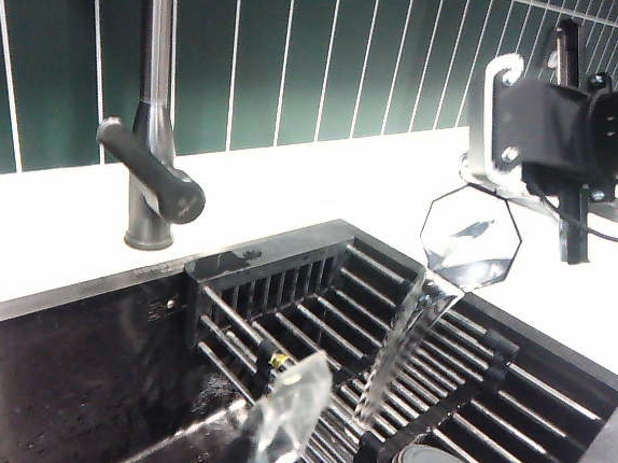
closer one (the spot at (583, 22), the spot at (53, 75)) ... the spot at (53, 75)
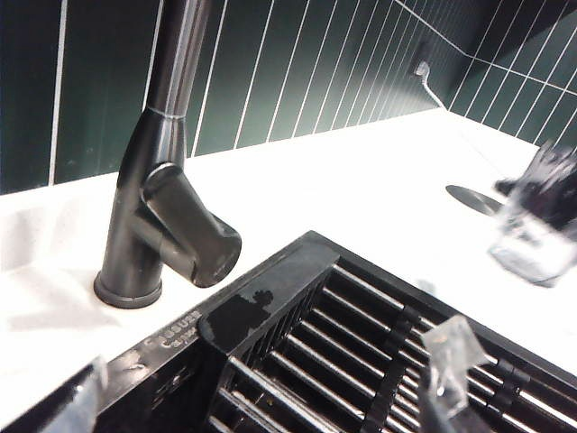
closer one (the spot at (78, 157), the ribbed black rack located at (361, 362)) ... the spot at (78, 157)
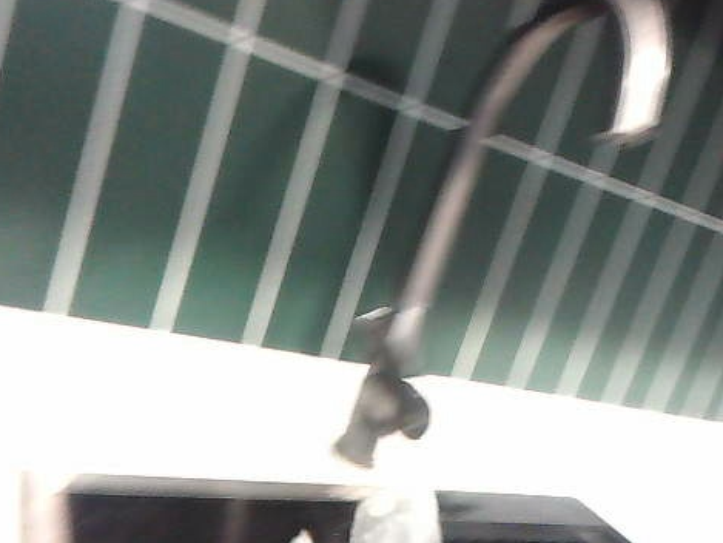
closer one (the spot at (338, 364), the faucet located at (457, 185)) ... the faucet located at (457, 185)
